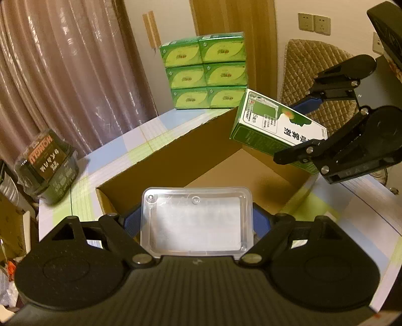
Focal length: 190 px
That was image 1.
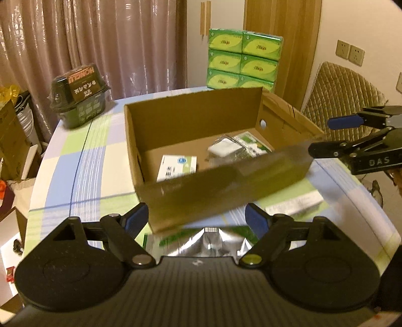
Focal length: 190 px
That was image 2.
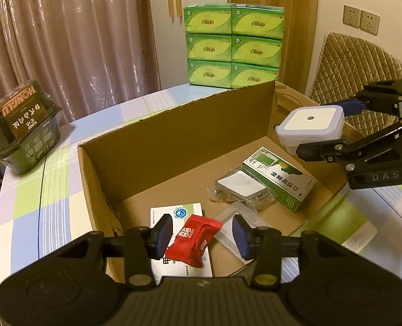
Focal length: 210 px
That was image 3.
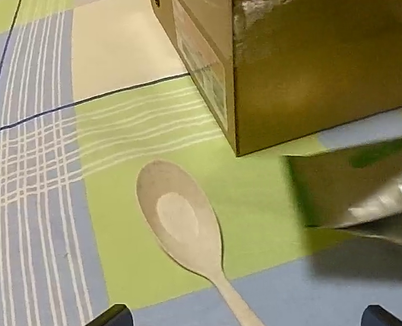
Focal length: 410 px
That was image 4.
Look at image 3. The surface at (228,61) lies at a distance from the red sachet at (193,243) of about 49.0 centimeters.
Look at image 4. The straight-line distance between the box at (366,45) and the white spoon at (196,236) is 13.6 centimeters.
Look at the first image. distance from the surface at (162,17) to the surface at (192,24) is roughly 24.1 centimeters
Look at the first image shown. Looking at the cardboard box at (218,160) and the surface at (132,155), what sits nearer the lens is the cardboard box at (218,160).
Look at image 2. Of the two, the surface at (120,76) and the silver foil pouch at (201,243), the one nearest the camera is the silver foil pouch at (201,243).
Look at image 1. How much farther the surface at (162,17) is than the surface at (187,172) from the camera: 27.2 centimeters.
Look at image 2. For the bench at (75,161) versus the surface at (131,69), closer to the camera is the bench at (75,161).
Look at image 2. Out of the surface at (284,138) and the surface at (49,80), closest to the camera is the surface at (284,138).
